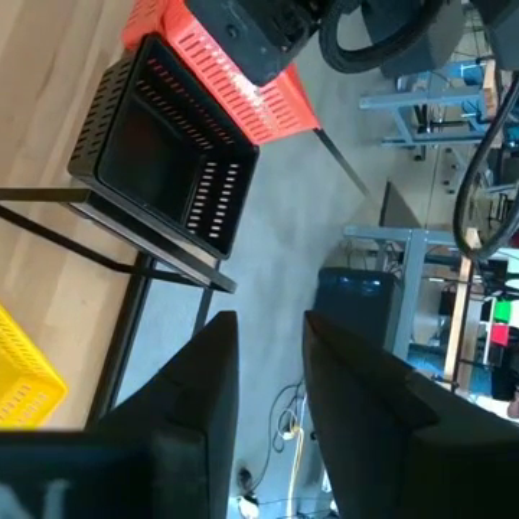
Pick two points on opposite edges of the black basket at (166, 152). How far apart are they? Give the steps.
Actual span ≈ 15.1 cm
Opposite edges: (96, 94), (247, 188)
Span in the image = √((247 − 96)² + (188 − 94)²) = 178 px
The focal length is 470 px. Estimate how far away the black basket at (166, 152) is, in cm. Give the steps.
Distance from the camera = focal length × actual span / span in the image = 470 × 15.1 / 178 = 39.9 cm
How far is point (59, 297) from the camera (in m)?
0.515
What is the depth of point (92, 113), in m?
0.330
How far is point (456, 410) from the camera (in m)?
0.063
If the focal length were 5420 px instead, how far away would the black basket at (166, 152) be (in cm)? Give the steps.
Distance from the camera = focal length × actual span / span in the image = 5420 × 15.1 / 178 = 459.8 cm
